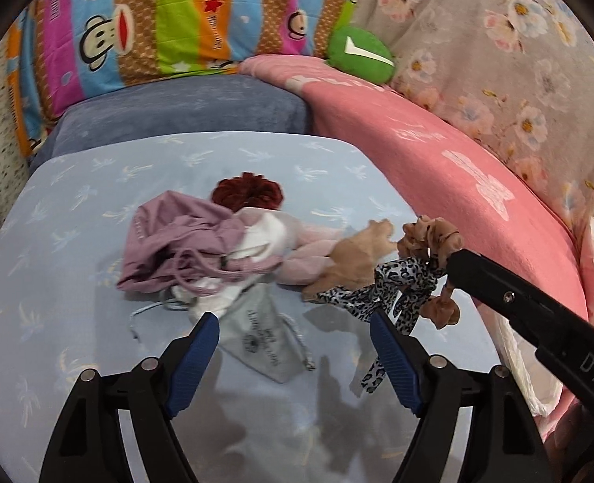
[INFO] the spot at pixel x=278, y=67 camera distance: 699 millimeters
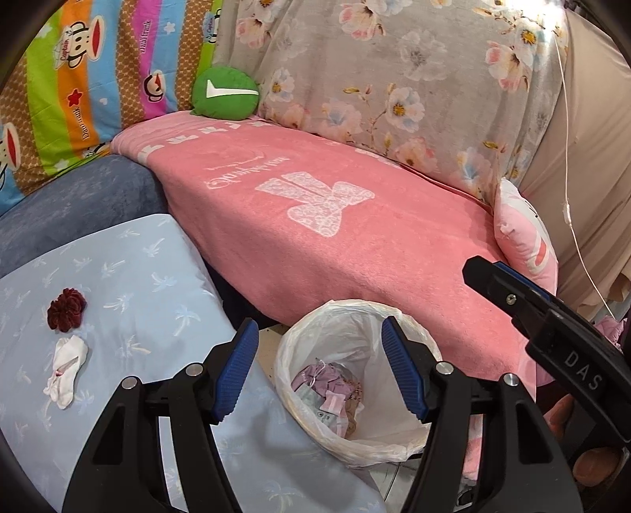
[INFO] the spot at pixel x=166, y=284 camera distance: 324 millimeters
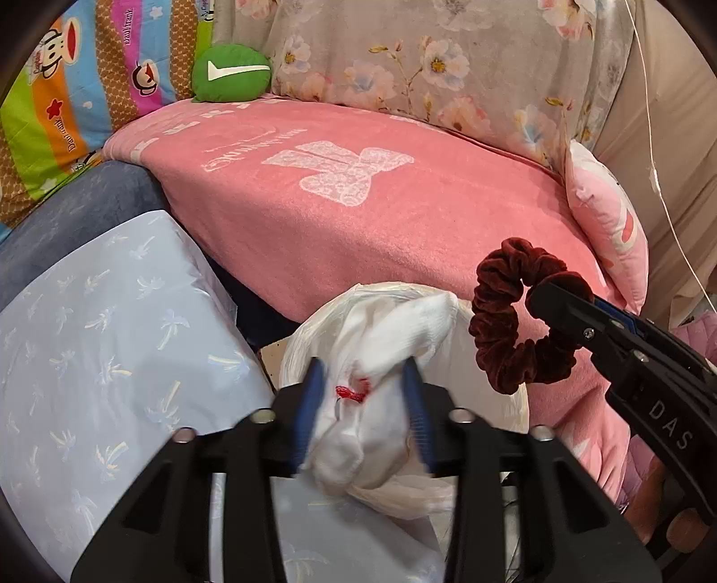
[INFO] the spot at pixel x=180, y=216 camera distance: 530 millimeters
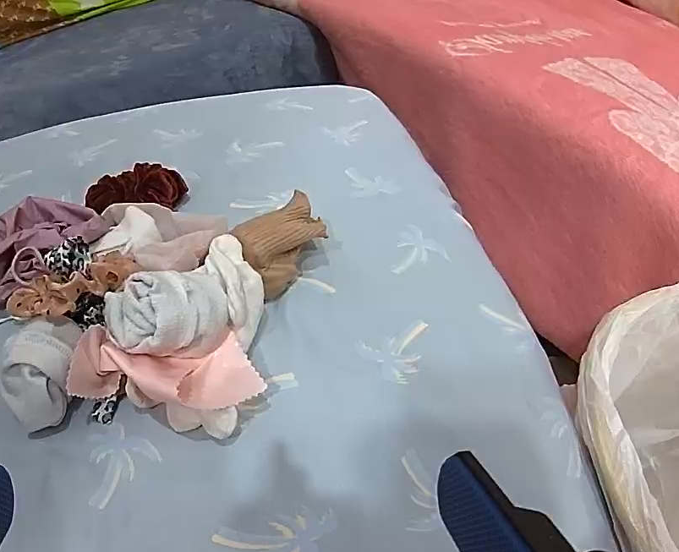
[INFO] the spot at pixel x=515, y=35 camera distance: 609 millimeters
